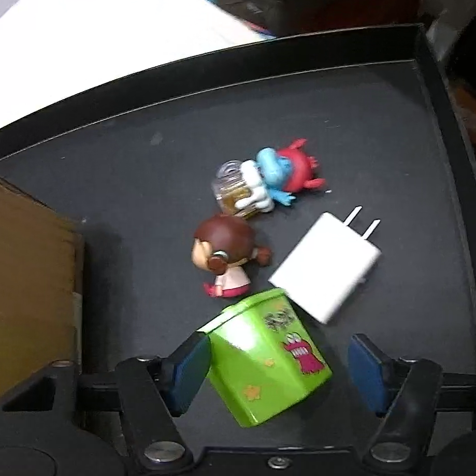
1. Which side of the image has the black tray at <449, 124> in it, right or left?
right
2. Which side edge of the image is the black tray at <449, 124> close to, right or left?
right
